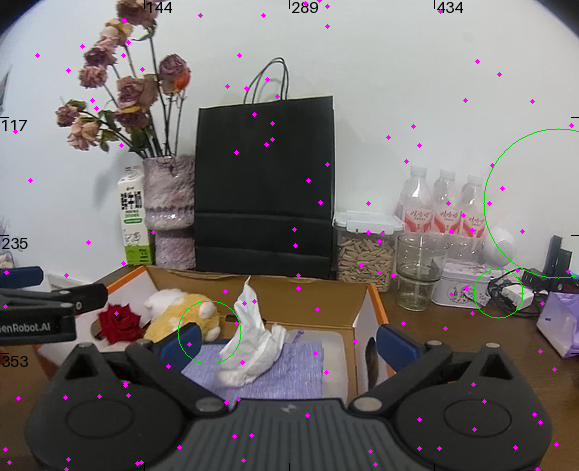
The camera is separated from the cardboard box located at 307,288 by 34.2 centimeters.
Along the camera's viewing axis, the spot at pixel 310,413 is 5.3 centimeters out.
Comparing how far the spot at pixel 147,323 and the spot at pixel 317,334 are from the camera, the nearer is the spot at pixel 317,334.
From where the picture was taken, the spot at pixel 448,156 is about 44.4 centimeters away.
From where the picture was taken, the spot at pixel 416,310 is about 39.8 centimeters away.
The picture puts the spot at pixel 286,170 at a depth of 42.2 centimeters.
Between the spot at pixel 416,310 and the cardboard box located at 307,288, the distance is 19.6 centimeters.
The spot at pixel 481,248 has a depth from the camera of 44.1 centimeters.
